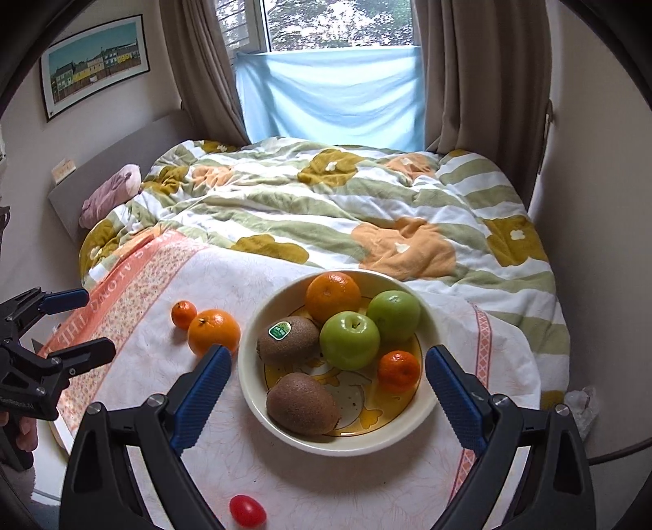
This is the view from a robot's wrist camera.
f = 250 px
[request] Find the distance between the spot at (284, 96) and the camera. [mm]
[reply] It's about 1203 mm away.
[request] Please give distance of the spot at (421, 252) from the spot at (135, 171). [mm]
[reply] My estimate is 1274 mm.
[request] What is the depth value of the spot at (199, 411) in mm?
[reply] About 74 mm from the camera.
[request] Between the spot at (135, 171) and the spot at (219, 162), which is further from where the shot was taken?
[reply] The spot at (219, 162) is farther.
[request] Which one is closer to the lens, the spot at (421, 252) or the spot at (262, 95), in this image?
[reply] The spot at (421, 252) is closest.
[request] I'm checking: the spot at (186, 454) further than 80 mm from the camera?
[reply] yes
